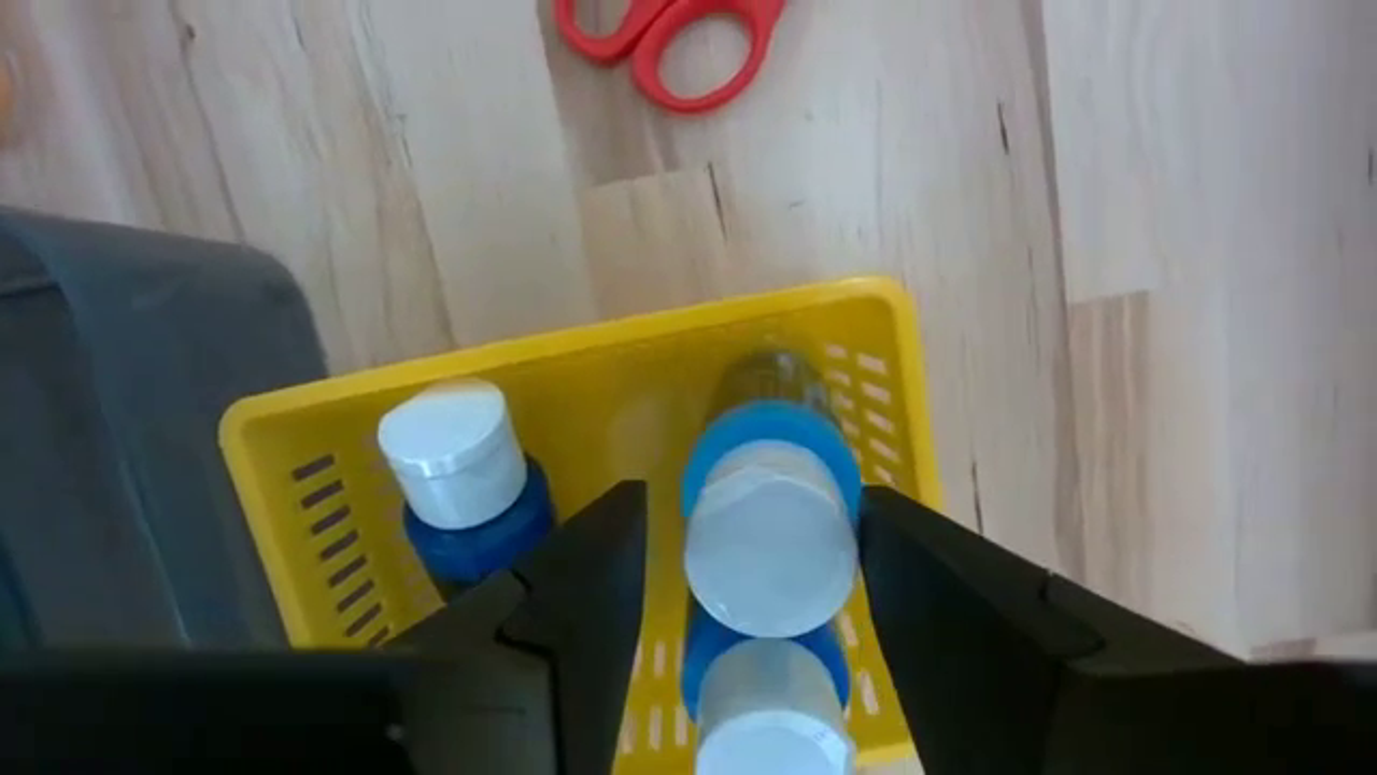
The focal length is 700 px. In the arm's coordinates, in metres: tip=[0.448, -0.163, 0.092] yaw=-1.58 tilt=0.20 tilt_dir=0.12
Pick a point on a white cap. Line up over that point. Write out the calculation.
White cap: at (446, 438)
Going straight down, the gripper lands at: (755, 510)
Offset right in the picture ≈ -0.062 m
Offset up in the picture ≈ 0.002 m
Picture right, in the arm's axes = (cos(yaw), sin(yaw)) = (cos(-1.58), sin(-1.58)) = (-0.009, -1.000)
Picture up, in the arm's axes = (-sin(yaw), cos(yaw)) = (1.000, -0.009)
Move = offset right · picture right + offset up · picture up = -0.062 · (-0.009, -1.000) + 0.002 · (1.000, -0.009) = (0.003, 0.062) m
New position = tip + move = (0.448, -0.163) + (0.003, 0.062) = (0.451, -0.101) m
Distance to move = √(0.003² + 0.062²) = 0.062 m
Already lined up (within 0.02 m)? 0.062 ≥ 0.02, so no
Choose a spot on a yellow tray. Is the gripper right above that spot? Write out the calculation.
Yellow tray: at (609, 384)
Going straight down, the gripper lands at: (755, 510)
Offset right in the picture ≈ -0.036 m
Offset up in the picture ≈ 0.005 m
Picture right, in the arm's axes = (cos(yaw), sin(yaw)) = (cos(-1.58), sin(-1.58)) = (-0.009, -1.000)
Picture up, in the arm's axes = (-sin(yaw), cos(yaw)) = (1.000, -0.009)
Move = offset right · picture right + offset up · picture up = -0.036 · (-0.009, -1.000) + 0.005 · (1.000, -0.009) = (0.005, 0.036) m
New position = tip + move = (0.448, -0.163) + (0.005, 0.036) = (0.453, -0.127) m
Distance to move = √(0.005² + 0.036²) = 0.036 m
Lined up (within 0.02 m)? 0.036 ≥ 0.02, so no
